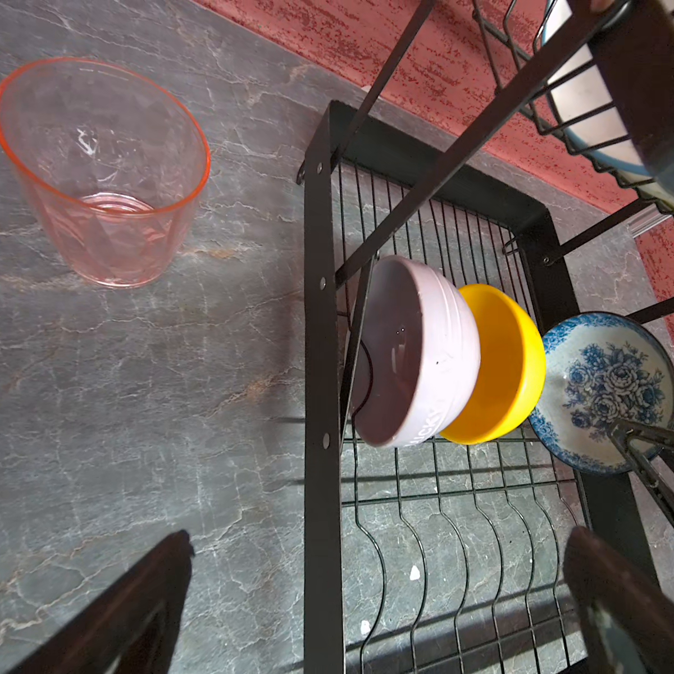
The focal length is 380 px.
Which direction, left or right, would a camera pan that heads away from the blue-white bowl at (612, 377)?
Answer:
left
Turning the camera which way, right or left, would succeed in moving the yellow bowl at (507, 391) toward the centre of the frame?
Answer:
right
